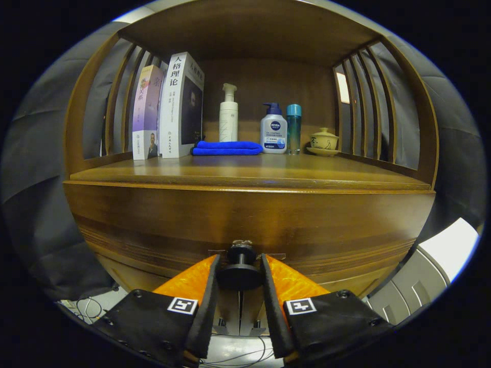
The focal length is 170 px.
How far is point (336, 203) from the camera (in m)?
0.134
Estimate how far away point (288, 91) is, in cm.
40.0
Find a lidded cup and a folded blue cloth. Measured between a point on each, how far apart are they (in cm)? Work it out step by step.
Lidded cup: at (324, 141), depth ≈ 36.1 cm
Folded blue cloth: at (227, 148), depth ≈ 31.4 cm
Difference in the image plane ≈ 23.1 cm
Depth difference = 36.1 - 31.4 = 4.7 cm
Total distance = √(difference in the image plane² + depth difference²) = √(23.1² + 4.7²) = 23.6 cm
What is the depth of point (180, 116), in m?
0.259
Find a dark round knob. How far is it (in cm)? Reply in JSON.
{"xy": [241, 275], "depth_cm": 11.3}
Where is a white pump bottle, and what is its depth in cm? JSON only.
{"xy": [228, 115], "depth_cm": 34.2}
